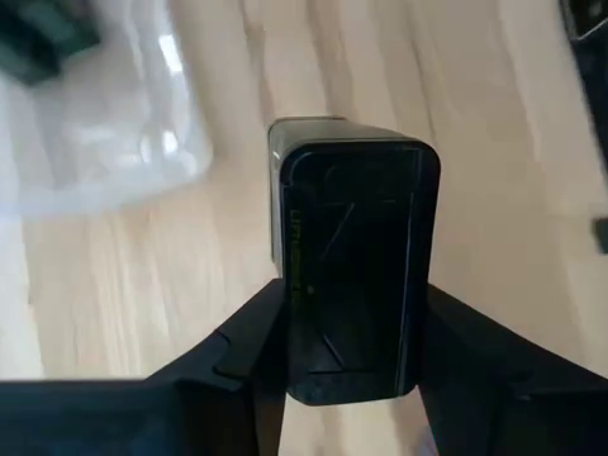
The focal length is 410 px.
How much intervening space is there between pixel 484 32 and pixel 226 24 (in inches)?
7.53

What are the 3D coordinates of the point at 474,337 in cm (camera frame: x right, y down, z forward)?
(3.0, 1.9, 7.1)

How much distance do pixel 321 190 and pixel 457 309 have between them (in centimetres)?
3.8

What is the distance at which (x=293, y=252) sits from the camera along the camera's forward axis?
8.3 cm

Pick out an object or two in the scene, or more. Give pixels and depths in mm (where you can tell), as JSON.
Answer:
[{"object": "clear bin", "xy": [52, 141]}, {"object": "black boxy spice container", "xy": [354, 255], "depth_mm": 82}]

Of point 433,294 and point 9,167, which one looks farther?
point 9,167

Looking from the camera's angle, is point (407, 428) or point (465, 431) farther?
point (407, 428)

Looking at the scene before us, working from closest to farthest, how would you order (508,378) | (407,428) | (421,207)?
(508,378) < (421,207) < (407,428)

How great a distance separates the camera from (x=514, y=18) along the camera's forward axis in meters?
0.301

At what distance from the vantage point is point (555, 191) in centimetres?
28.8

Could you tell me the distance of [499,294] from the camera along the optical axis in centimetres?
28.2

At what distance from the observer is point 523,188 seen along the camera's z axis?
0.949 feet

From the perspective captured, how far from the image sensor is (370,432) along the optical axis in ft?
0.905

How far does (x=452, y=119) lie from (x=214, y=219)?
185mm

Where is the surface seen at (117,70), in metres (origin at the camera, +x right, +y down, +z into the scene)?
(-0.139, -0.117, 0.305)

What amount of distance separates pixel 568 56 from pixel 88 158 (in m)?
0.359

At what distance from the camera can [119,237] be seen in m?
0.293

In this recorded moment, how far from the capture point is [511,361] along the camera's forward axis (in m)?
0.063
